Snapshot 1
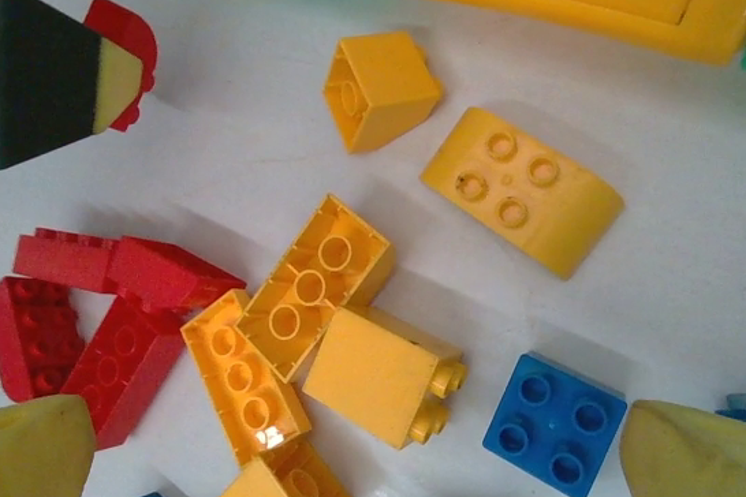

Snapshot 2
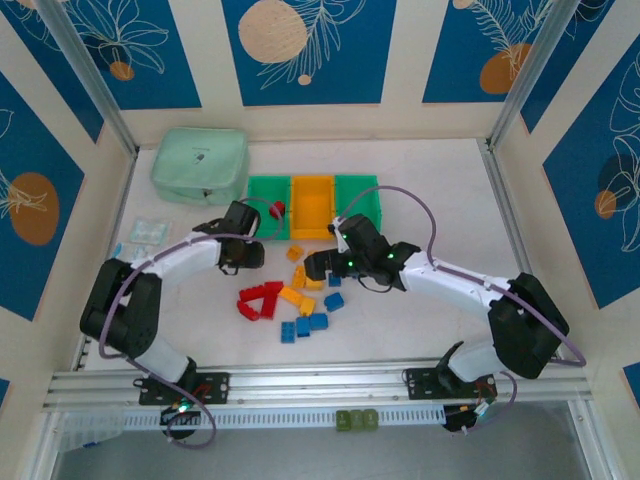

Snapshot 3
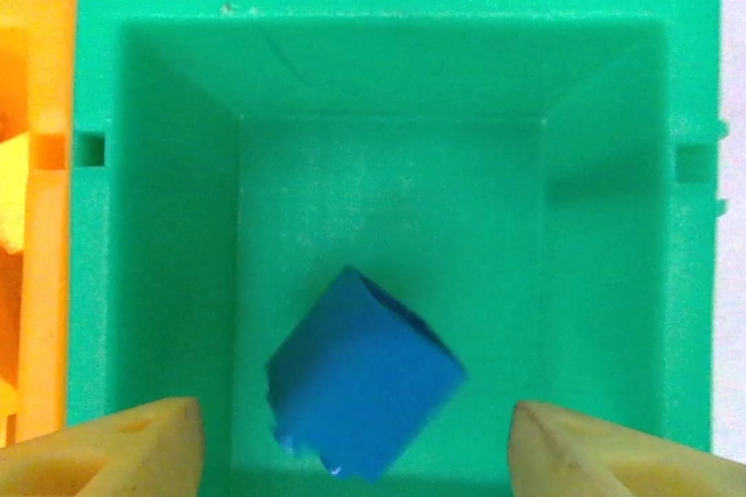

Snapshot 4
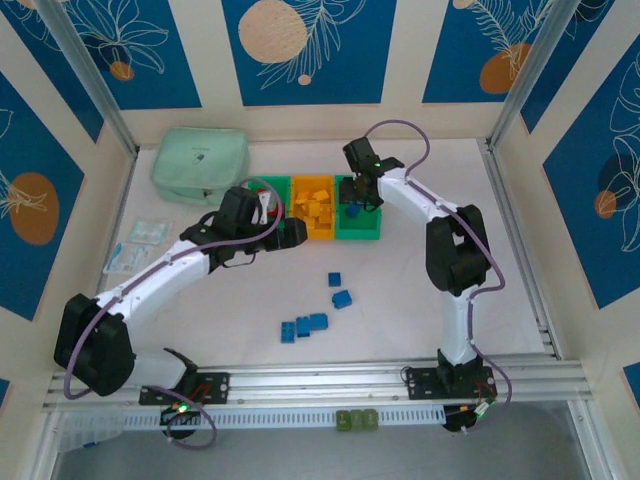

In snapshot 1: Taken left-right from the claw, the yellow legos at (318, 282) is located 1.4 centimetres left.
